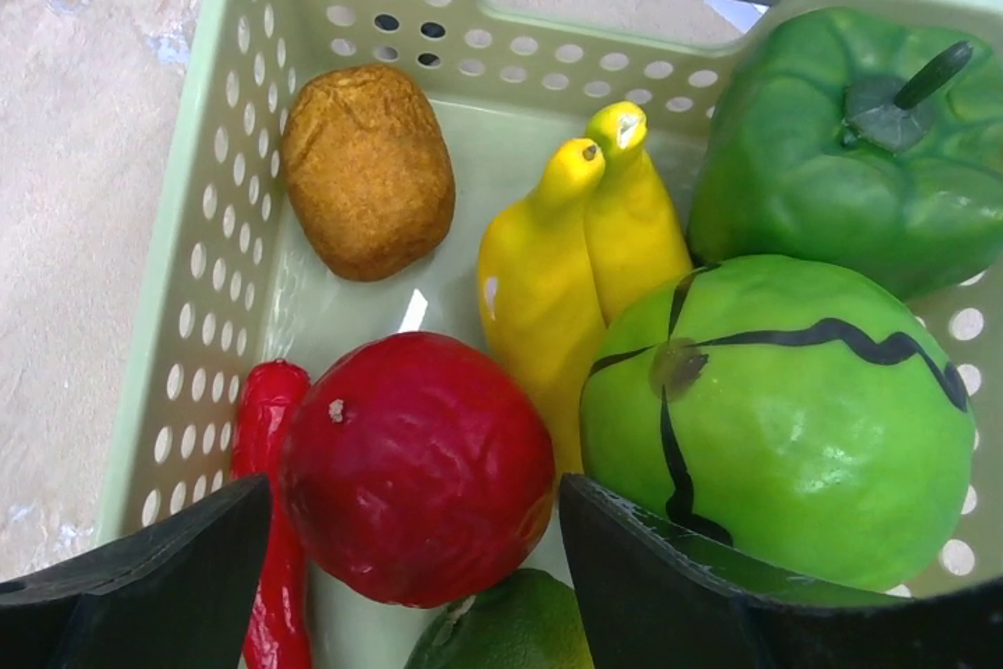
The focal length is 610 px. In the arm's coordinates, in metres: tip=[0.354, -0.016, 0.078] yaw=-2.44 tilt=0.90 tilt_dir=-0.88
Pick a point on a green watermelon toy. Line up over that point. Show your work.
Green watermelon toy: at (779, 417)
Spot straight below the gripper: (413, 491)
Gap right in the picture ≈ 0.065 m
Gap up in the picture ≈ 0.015 m
Picture right, in the arm's axes = (cos(yaw), sin(yaw)) = (cos(-2.44), sin(-2.44)) = (-0.764, -0.645)
Picture up, in the arm's axes = (-sin(yaw), cos(yaw)) = (0.645, -0.764)
Move = gap right × picture right + gap up × picture up = 0.065 × (-0.764, -0.645) + 0.015 × (0.645, -0.764) = (-0.040, -0.053) m
Goal = tip + move = (0.354, -0.016) + (-0.040, -0.053) = (0.314, -0.069) m
Length of the move = √((-0.040)² + (-0.053)²) = 0.066 m
Lined up already (within 0.02 m)? 0.066 ≥ 0.02, so no
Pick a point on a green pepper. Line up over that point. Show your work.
Green pepper: at (853, 170)
Spot straight below the gripper: (413, 491)
Gap right in the picture ≈ 0.099 m
Gap up in the picture ≈ 0.071 m
Picture right, in the arm's axes = (cos(yaw), sin(yaw)) = (cos(-2.44), sin(-2.44)) = (-0.764, -0.645)
Picture up, in the arm's axes = (-sin(yaw), cos(yaw)) = (0.645, -0.764)
Move = gap right × picture right + gap up × picture up = 0.099 × (-0.764, -0.645) + 0.071 × (0.645, -0.764) = (-0.030, -0.118) m
Goal = tip + move = (0.354, -0.016) + (-0.030, -0.118) = (0.324, -0.134) m
Length of the move = √((-0.030)² + (-0.118)²) = 0.122 m
Lined up already (within 0.02 m)? 0.122 ≥ 0.02, so no
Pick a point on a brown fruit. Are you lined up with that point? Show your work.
Brown fruit: at (365, 154)
Spot straight below the gripper: (413, 491)
Gap right in the picture ≈ -0.014 m
Gap up in the picture ≈ 0.094 m
Picture right, in the arm's axes = (cos(yaw), sin(yaw)) = (cos(-2.44), sin(-2.44)) = (-0.764, -0.645)
Picture up, in the arm's axes = (-sin(yaw), cos(yaw)) = (0.645, -0.764)
Move = gap right × picture right + gap up × picture up = -0.014 × (-0.764, -0.645) + 0.094 × (0.645, -0.764) = (0.071, -0.063) m
Goal = tip + move = (0.354, -0.016) + (0.071, -0.063) = (0.425, -0.079) m
Length of the move = √(0.071² + (-0.063)²) = 0.095 m
Lined up (within 0.02 m)? 0.095 ≥ 0.02, so no
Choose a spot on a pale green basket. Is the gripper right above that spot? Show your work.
Pale green basket: at (245, 303)
Spot straight below the gripper: (413, 491)
Gap right in the picture ≈ -0.051 m
Gap up in the picture ≈ 0.054 m
Picture right, in the arm's axes = (cos(yaw), sin(yaw)) = (cos(-2.44), sin(-2.44)) = (-0.764, -0.645)
Picture up, in the arm's axes = (-sin(yaw), cos(yaw)) = (0.645, -0.764)
Move = gap right × picture right + gap up × picture up = -0.051 × (-0.764, -0.645) + 0.054 × (0.645, -0.764) = (0.074, -0.008) m
Goal = tip + move = (0.354, -0.016) + (0.074, -0.008) = (0.428, -0.024) m
Length of the move = √(0.074² + (-0.008)²) = 0.074 m
Lined up (within 0.02 m)? 0.074 ≥ 0.02, so no
